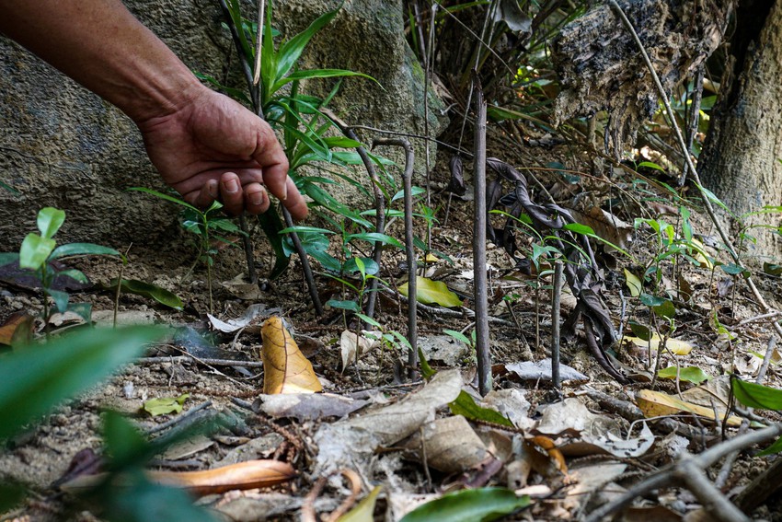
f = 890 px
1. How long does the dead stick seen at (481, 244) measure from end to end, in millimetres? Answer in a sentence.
The longest visible dimension of the dead stick seen at (481, 244) is 240 mm.
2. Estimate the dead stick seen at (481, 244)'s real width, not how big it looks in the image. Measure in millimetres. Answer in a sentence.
From the image, the width of the dead stick seen at (481, 244) is estimated at 8 mm.
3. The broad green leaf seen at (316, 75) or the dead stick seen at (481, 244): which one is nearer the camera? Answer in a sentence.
For the broad green leaf seen at (316, 75) versus the dead stick seen at (481, 244), closer to the camera is the dead stick.
